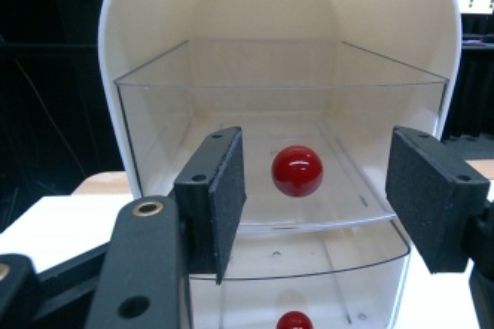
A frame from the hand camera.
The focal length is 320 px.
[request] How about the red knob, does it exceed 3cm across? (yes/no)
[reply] no
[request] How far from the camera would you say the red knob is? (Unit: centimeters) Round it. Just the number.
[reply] 10
